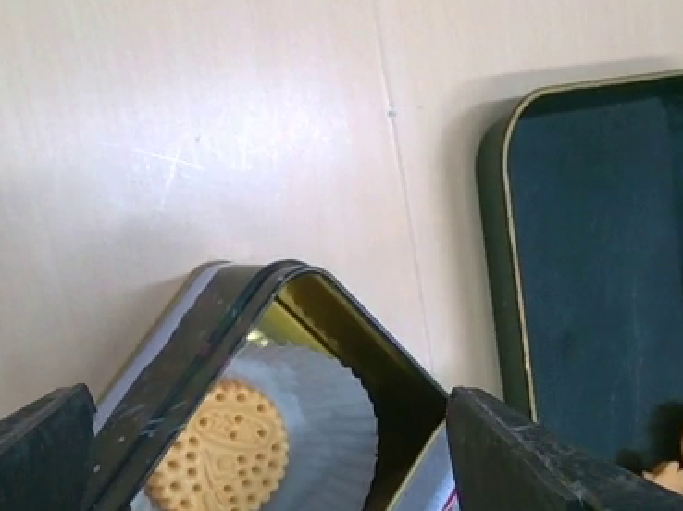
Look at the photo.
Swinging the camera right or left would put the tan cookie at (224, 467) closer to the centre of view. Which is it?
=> left
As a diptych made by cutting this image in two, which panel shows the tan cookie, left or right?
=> left
